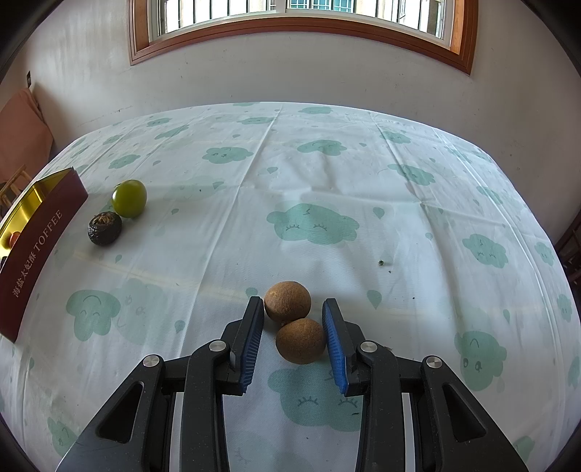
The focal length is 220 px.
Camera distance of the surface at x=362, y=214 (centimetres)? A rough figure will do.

18

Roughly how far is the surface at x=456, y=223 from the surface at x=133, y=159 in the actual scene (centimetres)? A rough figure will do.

42

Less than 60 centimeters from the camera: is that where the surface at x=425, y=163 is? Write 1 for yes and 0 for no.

1

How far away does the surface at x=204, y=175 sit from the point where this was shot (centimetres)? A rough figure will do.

21

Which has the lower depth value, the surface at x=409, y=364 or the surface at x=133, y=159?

surface at x=409, y=364

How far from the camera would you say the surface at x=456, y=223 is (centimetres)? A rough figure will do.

18

